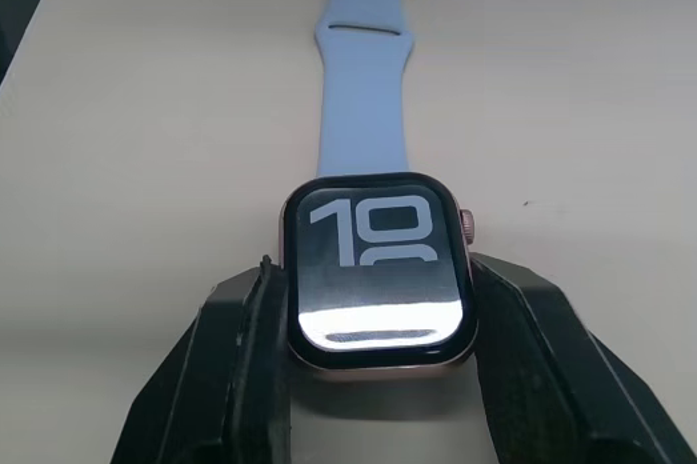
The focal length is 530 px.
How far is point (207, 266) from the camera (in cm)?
10.7
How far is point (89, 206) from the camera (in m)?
0.11
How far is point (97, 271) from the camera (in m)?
0.10
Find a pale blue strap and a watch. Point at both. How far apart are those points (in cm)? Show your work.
Pale blue strap: pixel (364, 39), depth: about 13.8 cm
Watch: pixel (376, 235), depth: about 9.6 cm
Gap across the image: about 5.0 cm
Depth gap = 13.8 - 9.6 = 4.2 cm
Distance = sqrt(gap across the image^2 + depth gap^2) = sqrt(5.0^2 + 4.2^2) = 6.5 cm
